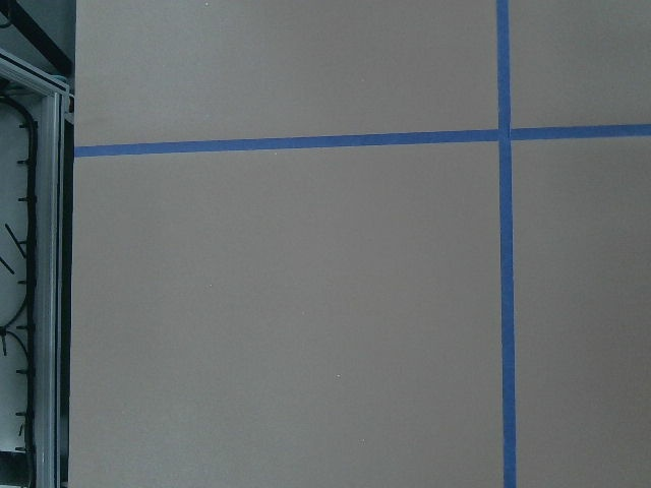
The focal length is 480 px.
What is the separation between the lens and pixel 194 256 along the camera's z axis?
1.468 ft

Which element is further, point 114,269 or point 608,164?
point 114,269

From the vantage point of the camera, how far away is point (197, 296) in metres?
0.445

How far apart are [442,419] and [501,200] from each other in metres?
0.193

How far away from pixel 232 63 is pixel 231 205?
0.135 metres

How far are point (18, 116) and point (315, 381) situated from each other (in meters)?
0.805

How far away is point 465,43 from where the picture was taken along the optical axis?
420 millimetres

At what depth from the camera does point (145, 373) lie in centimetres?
44.9

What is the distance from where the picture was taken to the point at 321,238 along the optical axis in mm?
431

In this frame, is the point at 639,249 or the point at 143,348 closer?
the point at 639,249

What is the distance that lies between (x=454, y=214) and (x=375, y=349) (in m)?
0.136

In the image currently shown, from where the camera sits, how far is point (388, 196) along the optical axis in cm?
42.4

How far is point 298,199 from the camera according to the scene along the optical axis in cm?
43.6

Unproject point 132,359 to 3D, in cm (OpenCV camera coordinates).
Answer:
(-18.1, 10.0, 45.1)

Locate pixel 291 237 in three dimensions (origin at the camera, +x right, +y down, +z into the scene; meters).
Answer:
(-0.030, -0.014, 0.435)

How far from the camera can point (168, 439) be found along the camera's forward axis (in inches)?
17.45

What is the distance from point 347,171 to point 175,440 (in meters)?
0.293

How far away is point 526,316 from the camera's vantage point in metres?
0.401

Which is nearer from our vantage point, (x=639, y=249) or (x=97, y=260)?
(x=639, y=249)

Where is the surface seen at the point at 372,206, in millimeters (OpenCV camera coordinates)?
(42, -41, 425)

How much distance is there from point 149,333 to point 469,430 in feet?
0.984
